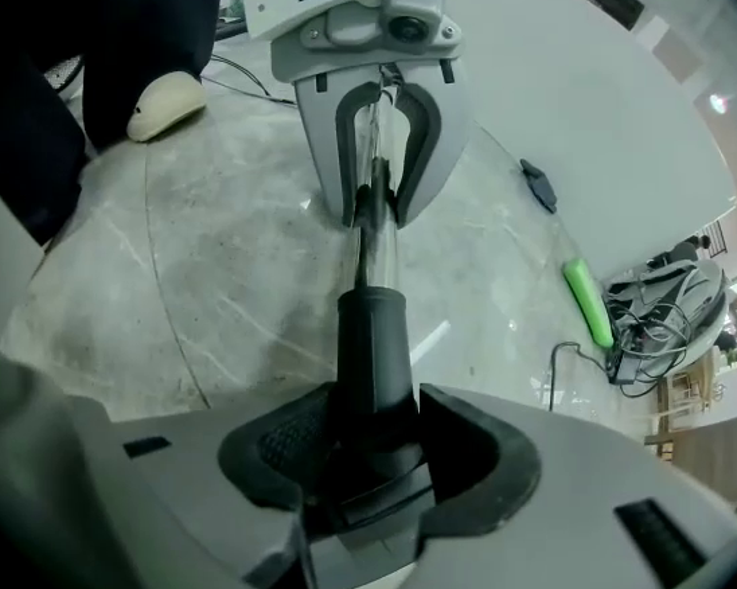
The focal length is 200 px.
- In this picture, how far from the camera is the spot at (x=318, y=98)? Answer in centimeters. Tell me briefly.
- Roughly 8.4 centimeters from the viewpoint.
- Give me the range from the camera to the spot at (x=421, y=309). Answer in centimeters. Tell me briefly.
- I'd say 18.1 centimeters.
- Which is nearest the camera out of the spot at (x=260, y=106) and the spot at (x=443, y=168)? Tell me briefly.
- The spot at (x=443, y=168) is closer.
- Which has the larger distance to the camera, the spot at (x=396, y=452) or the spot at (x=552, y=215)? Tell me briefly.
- The spot at (x=552, y=215) is further away.
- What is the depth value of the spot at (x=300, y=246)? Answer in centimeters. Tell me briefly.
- The spot at (x=300, y=246) sits about 16.3 centimeters away.
